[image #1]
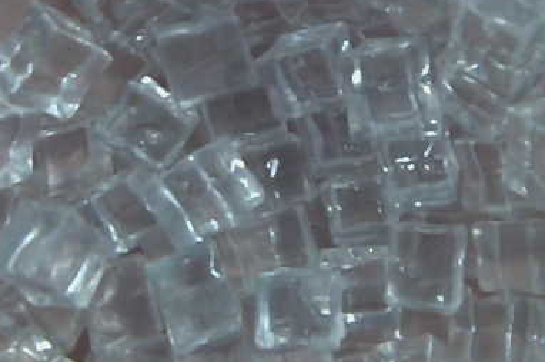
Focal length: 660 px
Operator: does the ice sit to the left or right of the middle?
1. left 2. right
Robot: 1
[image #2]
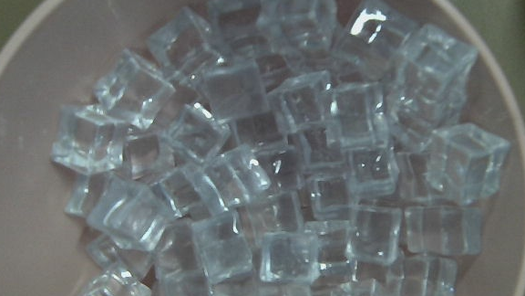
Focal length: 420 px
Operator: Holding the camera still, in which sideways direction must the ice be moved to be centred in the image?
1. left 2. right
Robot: 2
